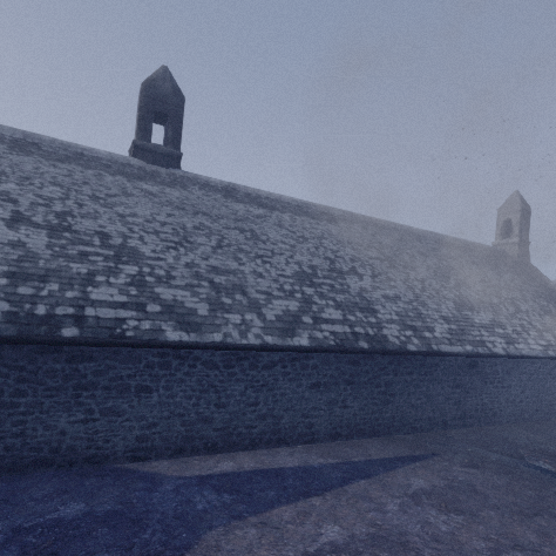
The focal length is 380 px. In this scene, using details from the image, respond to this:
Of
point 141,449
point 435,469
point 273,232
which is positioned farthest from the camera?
point 273,232

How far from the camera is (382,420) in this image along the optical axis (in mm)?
11871

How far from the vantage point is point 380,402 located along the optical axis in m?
11.8

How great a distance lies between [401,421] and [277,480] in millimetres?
5780

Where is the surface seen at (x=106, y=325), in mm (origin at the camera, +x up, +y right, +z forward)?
(-1111, -3890, 8728)

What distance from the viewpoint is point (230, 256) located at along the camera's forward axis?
1280 centimetres

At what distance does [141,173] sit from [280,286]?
23.7 feet

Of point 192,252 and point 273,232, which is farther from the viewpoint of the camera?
point 273,232

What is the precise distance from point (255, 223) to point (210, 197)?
2146mm

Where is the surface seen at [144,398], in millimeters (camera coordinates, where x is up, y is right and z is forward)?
(-2866, -3129, 8877)

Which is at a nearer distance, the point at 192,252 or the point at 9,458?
the point at 9,458

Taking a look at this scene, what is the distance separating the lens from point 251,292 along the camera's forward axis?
11.6m

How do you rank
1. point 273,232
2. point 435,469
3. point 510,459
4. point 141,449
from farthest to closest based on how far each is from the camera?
point 273,232
point 510,459
point 435,469
point 141,449

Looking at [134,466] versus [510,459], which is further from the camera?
[510,459]

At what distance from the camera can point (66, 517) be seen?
640cm

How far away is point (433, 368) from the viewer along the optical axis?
12883 mm

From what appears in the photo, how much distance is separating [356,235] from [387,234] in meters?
2.53

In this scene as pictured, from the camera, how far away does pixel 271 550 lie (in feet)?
19.1

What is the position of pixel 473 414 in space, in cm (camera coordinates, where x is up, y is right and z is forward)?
(-529, 756, 1374)

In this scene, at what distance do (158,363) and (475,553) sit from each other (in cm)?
749

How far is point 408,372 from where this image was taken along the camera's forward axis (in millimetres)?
12382

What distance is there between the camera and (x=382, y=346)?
11.8m

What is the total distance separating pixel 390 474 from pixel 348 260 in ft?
28.3
